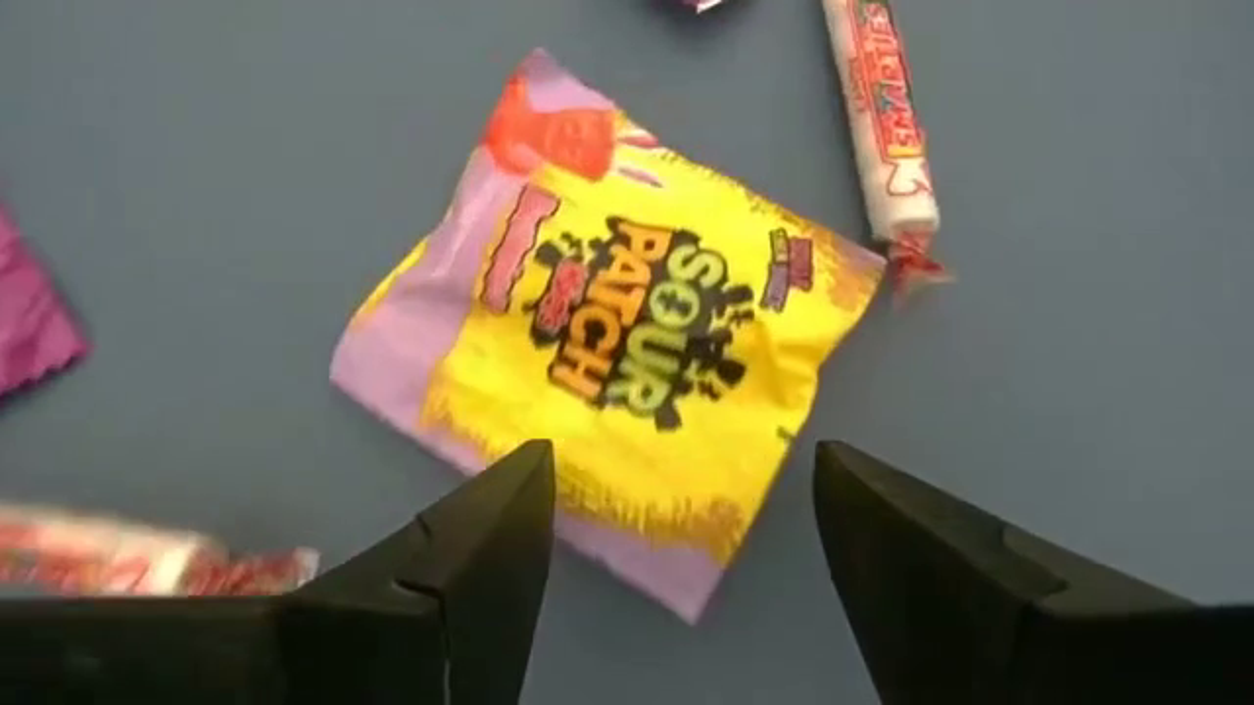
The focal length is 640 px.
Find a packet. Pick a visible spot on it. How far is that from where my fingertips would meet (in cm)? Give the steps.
Where the fingertips would meet: at (692, 464), depth ≈ 10.9 cm
Packet: at (616, 312), depth ≈ 11.5 cm
Forward = object depth − fingertip depth = 11.5 − 10.9 = 0.6 cm
Right of the fingertips ≈ -1.3 cm
Down from the fingertips ≈ -2.6 cm
Straight-line distance = √(forward² + right² + down²) = √(0.6² + (-1.3)² + (-2.6)²) = 3.0 cm
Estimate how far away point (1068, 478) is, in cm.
12.0
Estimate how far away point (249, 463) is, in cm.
12.0
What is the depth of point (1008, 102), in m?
0.135
